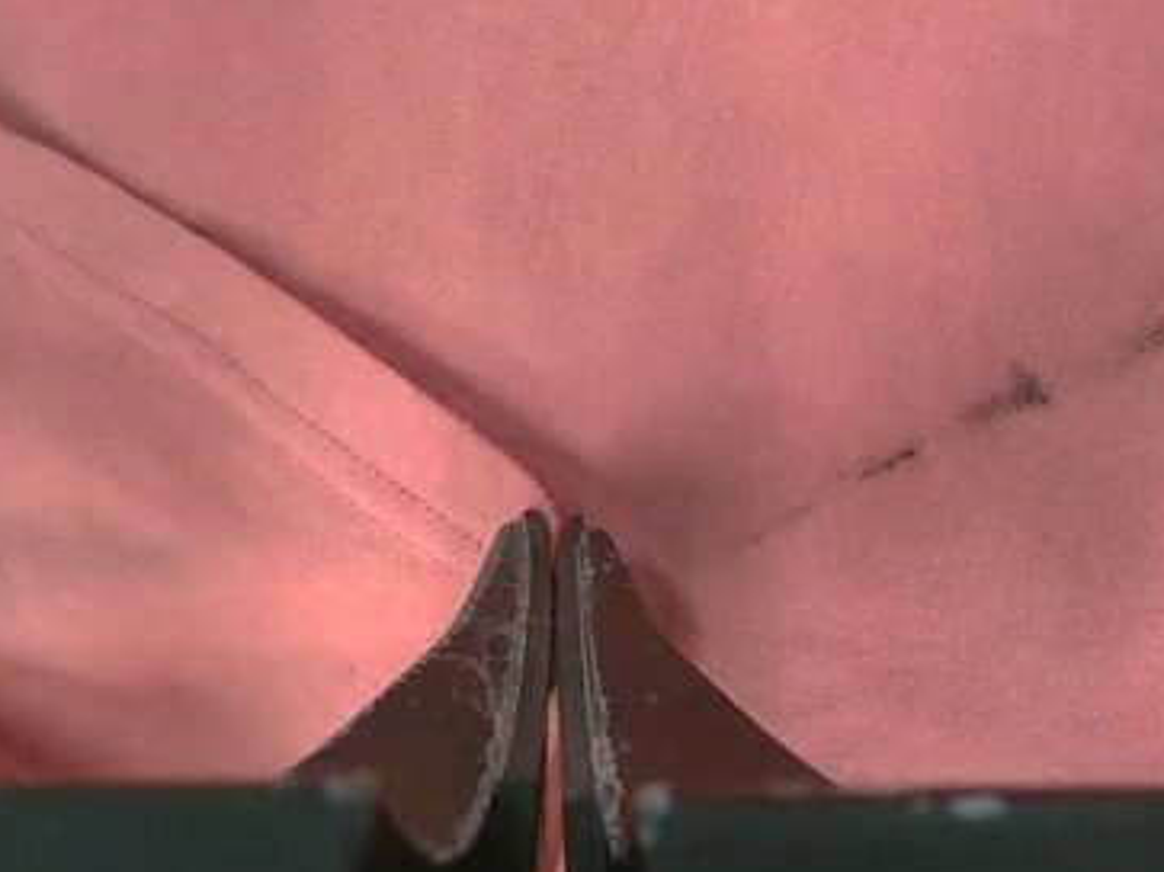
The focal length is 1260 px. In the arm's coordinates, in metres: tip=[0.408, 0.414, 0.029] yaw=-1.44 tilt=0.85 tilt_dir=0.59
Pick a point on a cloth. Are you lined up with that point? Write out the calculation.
Cloth: pixel (934, 120)
Where the gripper would land if it went straight down: (594, 537)
Gap right in the picture ≈ 0.041 m
Gap up in the picture ≈ 0.050 m
Picture right, in the arm's axes = (cos(yaw), sin(yaw)) = (cos(-1.44), sin(-1.44)) = (0.130, -0.991)
Picture up, in the arm's axes = (-sin(yaw), cos(yaw)) = (0.991, 0.130)
Move = gap right × picture right + gap up × picture up = 0.041 × (0.130, -0.991) + 0.050 × (0.991, 0.130) = (0.055, -0.034) m
Goal = tip + move = (0.408, 0.414) + (0.055, -0.034) = (0.463, 0.380) m
Length of the move = √(0.055² + (-0.034)²) = 0.065 m
Lined up (within 0.02 m)? 0.065 ≥ 0.02, so no
